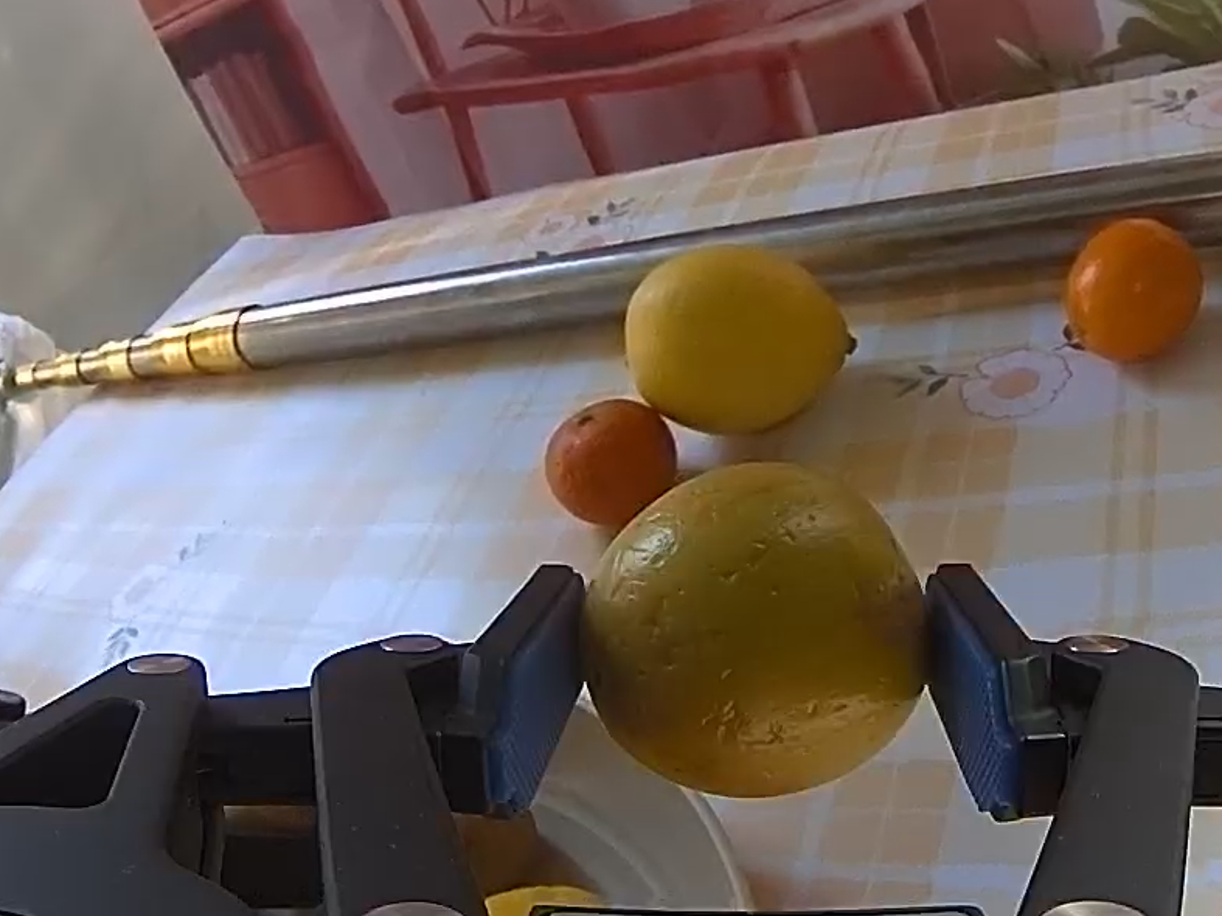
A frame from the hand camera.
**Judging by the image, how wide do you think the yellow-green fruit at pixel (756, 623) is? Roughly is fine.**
4 cm.

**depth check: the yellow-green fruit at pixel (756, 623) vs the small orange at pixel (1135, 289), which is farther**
The small orange.

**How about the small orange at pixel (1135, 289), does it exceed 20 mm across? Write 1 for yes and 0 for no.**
1

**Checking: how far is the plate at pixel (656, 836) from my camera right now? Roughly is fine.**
21 cm.

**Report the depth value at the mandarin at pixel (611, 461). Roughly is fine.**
32 cm.

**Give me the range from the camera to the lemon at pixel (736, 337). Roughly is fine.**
32 cm.

